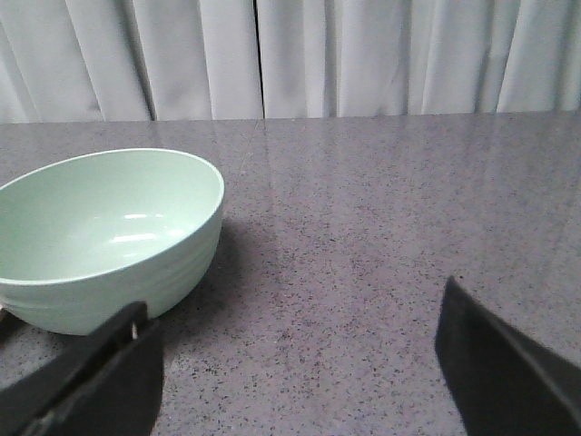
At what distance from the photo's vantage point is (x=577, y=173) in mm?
557

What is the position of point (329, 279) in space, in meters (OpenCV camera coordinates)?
(0.038, 0.066, 0.411)

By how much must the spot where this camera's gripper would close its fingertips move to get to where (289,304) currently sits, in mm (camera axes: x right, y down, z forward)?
(-2, 52, 269)

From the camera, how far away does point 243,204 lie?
0.53 metres

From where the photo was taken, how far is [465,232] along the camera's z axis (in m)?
0.46

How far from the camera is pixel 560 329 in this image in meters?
0.35

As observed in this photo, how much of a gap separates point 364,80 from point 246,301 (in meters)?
0.47

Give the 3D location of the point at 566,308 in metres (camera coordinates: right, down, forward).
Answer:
(0.227, 0.082, 0.367)

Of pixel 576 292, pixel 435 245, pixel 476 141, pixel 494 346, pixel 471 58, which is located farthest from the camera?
pixel 471 58

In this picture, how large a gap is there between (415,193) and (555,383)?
0.48 metres

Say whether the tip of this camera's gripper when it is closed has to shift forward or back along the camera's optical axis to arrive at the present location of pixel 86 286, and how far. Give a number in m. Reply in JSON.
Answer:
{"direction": "forward", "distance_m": 0.163}

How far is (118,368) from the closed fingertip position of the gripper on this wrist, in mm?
45

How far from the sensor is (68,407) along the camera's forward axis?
7.3 centimetres

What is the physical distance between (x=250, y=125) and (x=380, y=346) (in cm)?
49.1

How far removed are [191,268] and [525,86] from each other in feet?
2.11

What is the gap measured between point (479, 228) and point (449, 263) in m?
0.07

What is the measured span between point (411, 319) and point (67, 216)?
0.33 metres

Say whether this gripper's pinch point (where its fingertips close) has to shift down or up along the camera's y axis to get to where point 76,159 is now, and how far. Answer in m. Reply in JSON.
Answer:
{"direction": "up", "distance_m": 0.078}

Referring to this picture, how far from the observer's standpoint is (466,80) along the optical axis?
71.9 centimetres

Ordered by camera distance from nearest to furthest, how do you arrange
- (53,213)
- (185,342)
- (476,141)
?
1. (185,342)
2. (53,213)
3. (476,141)

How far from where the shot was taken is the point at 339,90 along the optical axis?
745 mm

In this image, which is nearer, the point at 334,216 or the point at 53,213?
the point at 53,213

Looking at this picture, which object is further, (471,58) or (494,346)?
(471,58)

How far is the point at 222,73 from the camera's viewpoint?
737 millimetres

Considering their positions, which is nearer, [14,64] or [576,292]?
[576,292]

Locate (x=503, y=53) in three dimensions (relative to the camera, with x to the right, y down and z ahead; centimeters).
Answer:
(33.3, -23.9, 69.7)

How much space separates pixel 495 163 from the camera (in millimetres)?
592
